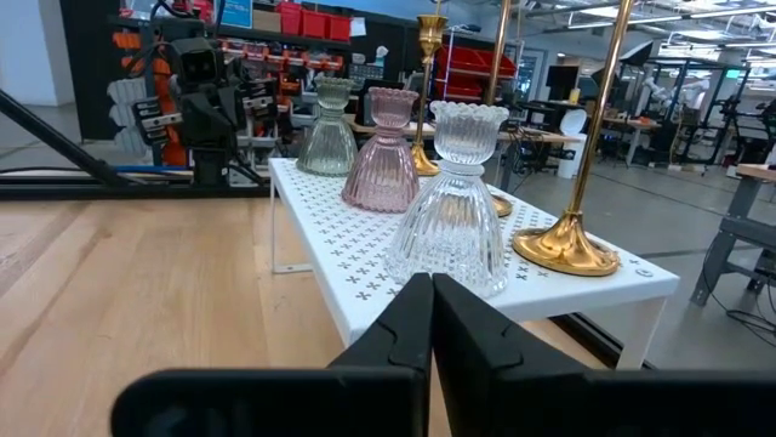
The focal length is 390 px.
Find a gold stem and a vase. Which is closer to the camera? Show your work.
Gold stem: pixel (591, 131), depth ≈ 23.8 cm
Vase: pixel (381, 183), depth ≈ 31.0 cm
Compare the depths: 23.8 < 31.0
Closer to the camera: gold stem
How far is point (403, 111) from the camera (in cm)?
30.8
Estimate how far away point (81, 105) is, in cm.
350.8
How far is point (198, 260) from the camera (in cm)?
49.0
